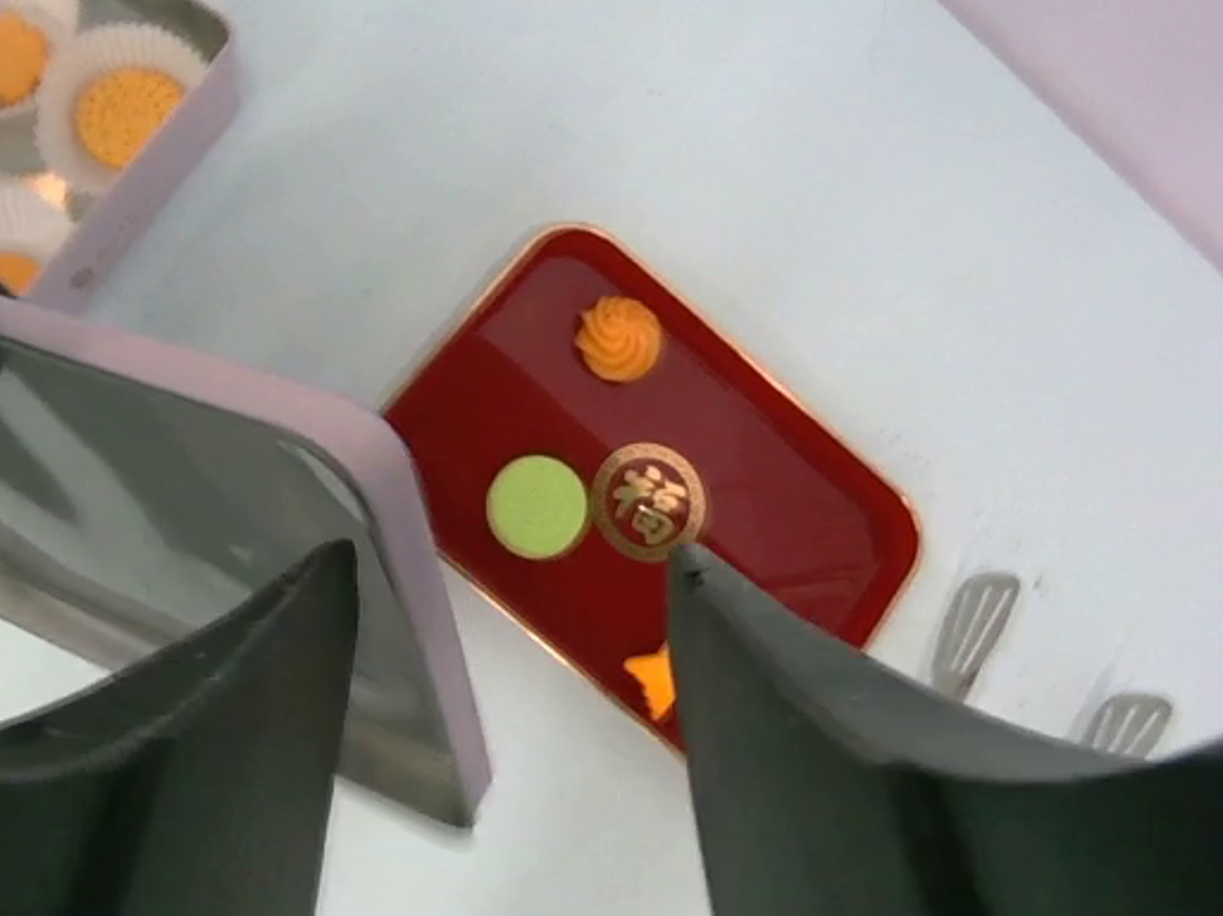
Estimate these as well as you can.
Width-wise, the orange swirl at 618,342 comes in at 0.04 metres.
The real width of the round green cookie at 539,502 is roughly 0.05 metres.
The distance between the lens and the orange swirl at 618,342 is 0.43 metres.
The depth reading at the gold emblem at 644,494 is 0.43 metres.
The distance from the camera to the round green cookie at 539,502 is 0.41 metres.
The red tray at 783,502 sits 0.45 metres from the camera.
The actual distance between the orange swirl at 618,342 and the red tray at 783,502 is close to 0.11 metres.
